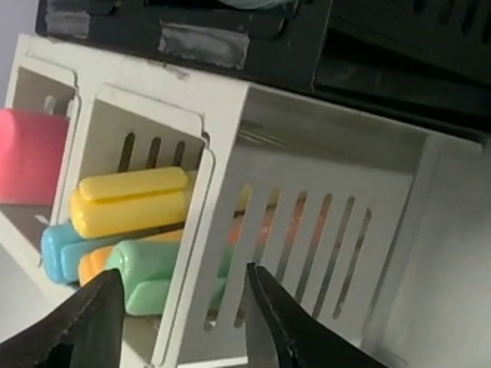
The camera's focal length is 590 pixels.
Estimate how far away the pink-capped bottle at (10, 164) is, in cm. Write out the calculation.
True size: about 4.1 cm
Endpoints: (5, 203), (19, 110)
Size in pixels = sqrt((19 - 5)^2 + (203 - 110)^2) = 94 px
Depth = focal length * true size / size in pixels = 590 * 4.1 / 94 = 25.7 cm
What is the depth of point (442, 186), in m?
0.25
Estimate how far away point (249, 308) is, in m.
0.13
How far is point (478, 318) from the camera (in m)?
0.23
